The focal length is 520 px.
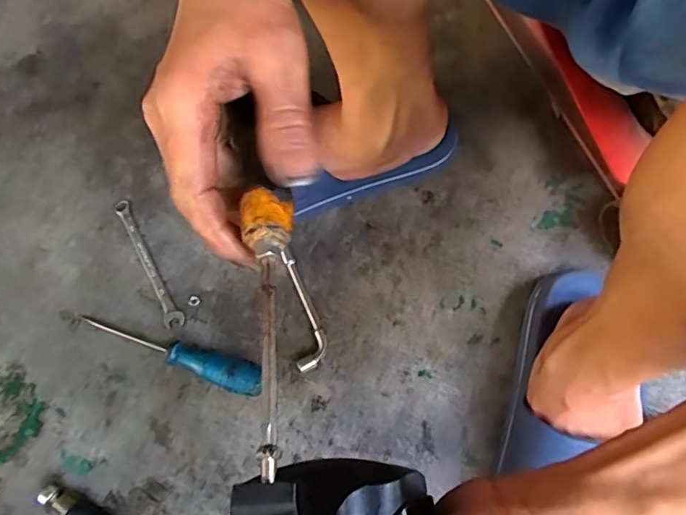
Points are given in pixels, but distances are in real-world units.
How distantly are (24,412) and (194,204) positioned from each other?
14.85 inches

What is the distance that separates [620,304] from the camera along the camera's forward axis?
294 mm

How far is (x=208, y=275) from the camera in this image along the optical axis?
52.3cm

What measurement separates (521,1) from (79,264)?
0.475m

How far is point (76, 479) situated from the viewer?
459 millimetres

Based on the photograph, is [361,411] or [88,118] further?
[88,118]

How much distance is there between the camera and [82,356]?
499mm

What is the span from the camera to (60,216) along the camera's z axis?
1.820ft

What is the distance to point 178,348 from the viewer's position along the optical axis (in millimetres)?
479

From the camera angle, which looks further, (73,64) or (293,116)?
(73,64)

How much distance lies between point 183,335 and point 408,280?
0.224 m

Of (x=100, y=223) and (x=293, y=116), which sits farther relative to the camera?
(x=100, y=223)

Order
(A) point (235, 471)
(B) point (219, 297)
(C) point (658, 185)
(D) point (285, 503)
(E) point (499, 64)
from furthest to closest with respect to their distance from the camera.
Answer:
1. (E) point (499, 64)
2. (B) point (219, 297)
3. (A) point (235, 471)
4. (C) point (658, 185)
5. (D) point (285, 503)

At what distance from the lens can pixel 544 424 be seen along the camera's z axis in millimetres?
388

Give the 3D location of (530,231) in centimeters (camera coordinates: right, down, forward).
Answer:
(18.6, -2.5, 51.2)

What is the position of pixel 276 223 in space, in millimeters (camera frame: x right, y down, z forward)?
(-29, -15, 226)

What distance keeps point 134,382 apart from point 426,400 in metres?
0.272

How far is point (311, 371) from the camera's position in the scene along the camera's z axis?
481mm

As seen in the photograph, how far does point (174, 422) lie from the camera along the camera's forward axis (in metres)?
0.472

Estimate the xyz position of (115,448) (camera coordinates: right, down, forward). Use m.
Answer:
(-0.204, 0.171, 0.466)

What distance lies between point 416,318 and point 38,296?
37.3 centimetres

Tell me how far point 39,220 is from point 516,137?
51.5 centimetres

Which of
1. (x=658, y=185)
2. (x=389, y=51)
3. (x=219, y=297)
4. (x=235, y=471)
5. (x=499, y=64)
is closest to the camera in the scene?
(x=658, y=185)
